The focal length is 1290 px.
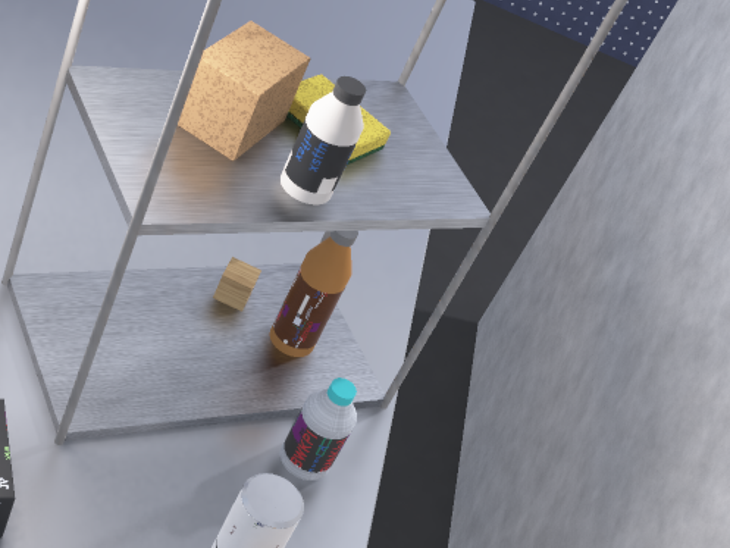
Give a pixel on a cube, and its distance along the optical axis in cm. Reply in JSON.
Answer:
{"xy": [237, 284], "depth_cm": 159.5}

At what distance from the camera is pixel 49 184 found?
5.500 feet

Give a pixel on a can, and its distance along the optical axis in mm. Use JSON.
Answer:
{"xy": [256, 532], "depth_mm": 1268}

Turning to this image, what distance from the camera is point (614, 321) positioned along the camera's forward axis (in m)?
2.073

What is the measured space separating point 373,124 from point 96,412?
1.442ft

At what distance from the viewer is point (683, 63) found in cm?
227.2

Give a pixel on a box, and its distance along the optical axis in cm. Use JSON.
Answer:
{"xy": [243, 90], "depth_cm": 126.6}

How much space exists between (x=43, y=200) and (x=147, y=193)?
1.769 feet

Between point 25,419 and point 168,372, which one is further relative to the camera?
point 168,372

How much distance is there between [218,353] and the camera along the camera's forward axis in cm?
155.1

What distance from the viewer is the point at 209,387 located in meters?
1.506

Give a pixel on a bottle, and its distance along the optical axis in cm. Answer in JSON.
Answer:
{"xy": [320, 431], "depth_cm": 142.6}

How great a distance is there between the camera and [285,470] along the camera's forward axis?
1477mm

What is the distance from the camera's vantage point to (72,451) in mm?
1383

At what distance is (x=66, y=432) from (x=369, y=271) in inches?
22.12

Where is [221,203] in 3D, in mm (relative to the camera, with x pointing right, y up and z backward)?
(-141, 69, -1257)

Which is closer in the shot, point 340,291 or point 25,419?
point 25,419

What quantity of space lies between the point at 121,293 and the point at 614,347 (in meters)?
0.830

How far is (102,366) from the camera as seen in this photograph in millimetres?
1466

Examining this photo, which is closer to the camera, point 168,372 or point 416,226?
point 416,226

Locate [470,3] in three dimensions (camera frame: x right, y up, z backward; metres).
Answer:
(0.205, 0.525, -2.511)
